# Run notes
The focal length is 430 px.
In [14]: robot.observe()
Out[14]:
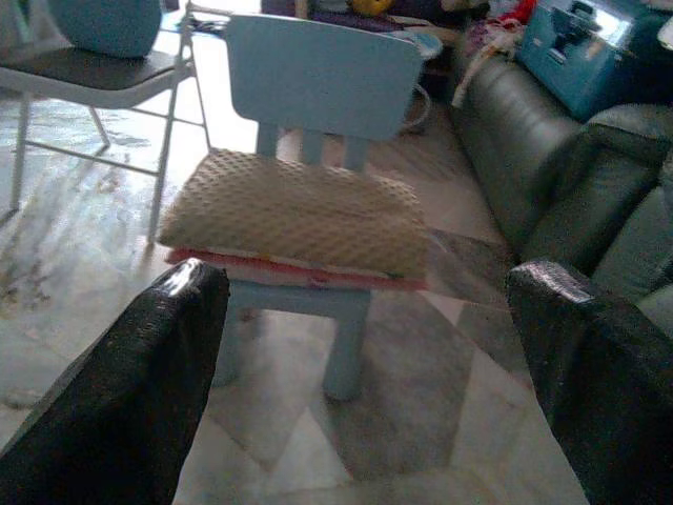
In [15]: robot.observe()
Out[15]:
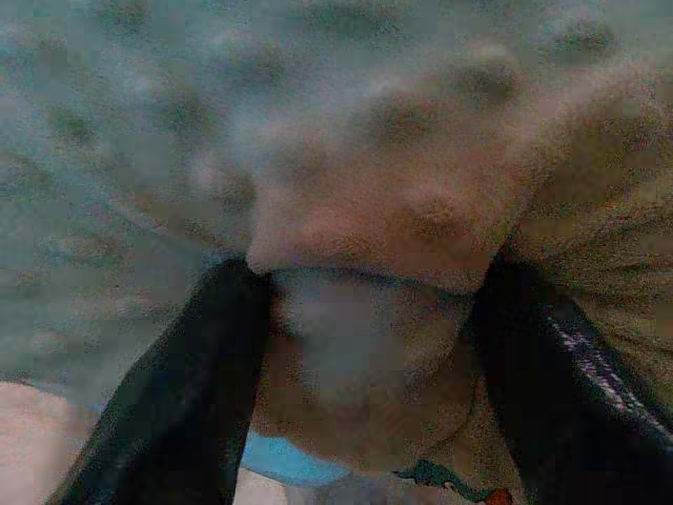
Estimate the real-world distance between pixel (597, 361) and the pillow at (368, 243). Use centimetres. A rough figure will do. 4
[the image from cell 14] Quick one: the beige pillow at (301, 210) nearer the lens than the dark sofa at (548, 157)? Yes
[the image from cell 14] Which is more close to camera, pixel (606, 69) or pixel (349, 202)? pixel (349, 202)
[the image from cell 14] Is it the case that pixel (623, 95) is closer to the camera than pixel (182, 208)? No
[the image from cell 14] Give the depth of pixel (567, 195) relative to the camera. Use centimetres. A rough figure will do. 107
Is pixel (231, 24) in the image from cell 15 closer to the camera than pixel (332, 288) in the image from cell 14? Yes
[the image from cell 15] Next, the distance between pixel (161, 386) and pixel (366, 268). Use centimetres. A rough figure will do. 4
